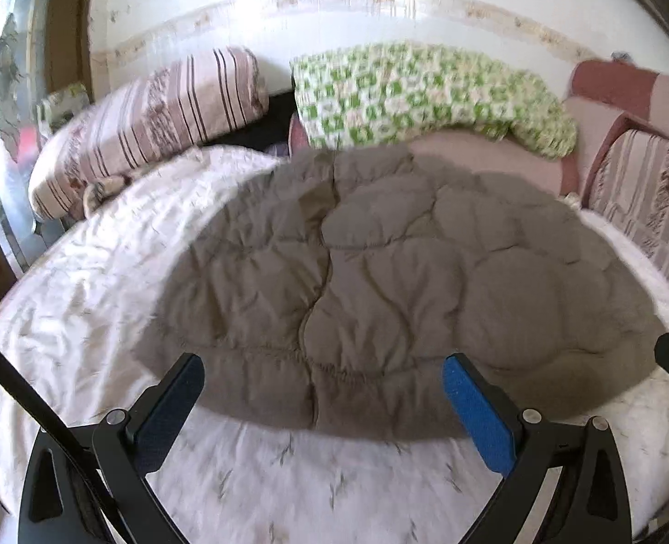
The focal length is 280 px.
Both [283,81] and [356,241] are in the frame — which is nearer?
[356,241]

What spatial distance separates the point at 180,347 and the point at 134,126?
2.097 feet

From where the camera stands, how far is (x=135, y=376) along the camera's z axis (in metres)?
0.193

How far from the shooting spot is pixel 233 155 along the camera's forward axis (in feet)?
1.973

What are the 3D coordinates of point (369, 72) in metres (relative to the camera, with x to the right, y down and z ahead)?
(0.079, -0.428, 0.494)

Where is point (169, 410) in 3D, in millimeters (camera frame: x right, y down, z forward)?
(-53, 45, 72)

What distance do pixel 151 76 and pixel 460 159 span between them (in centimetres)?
88.2

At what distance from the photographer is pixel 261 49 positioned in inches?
26.67

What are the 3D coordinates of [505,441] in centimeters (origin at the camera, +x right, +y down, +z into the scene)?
(4.7, 4.6, 5.6)

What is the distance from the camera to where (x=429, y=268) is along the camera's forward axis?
0.183 metres

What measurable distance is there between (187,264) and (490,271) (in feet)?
0.764

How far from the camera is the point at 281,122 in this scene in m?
0.659

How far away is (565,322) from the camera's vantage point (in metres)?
0.154

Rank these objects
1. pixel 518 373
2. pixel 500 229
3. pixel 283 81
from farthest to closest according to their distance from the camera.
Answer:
pixel 283 81 → pixel 500 229 → pixel 518 373

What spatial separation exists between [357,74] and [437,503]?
26.88 inches

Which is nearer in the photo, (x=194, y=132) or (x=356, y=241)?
(x=356, y=241)

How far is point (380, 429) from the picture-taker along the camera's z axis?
145 millimetres

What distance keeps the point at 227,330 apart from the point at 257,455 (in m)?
0.091

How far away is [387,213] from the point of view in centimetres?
22.5

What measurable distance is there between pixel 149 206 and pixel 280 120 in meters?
0.396

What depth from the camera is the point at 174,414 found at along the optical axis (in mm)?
75

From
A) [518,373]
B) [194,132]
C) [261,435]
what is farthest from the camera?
[194,132]

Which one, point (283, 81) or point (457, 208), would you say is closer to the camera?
point (457, 208)
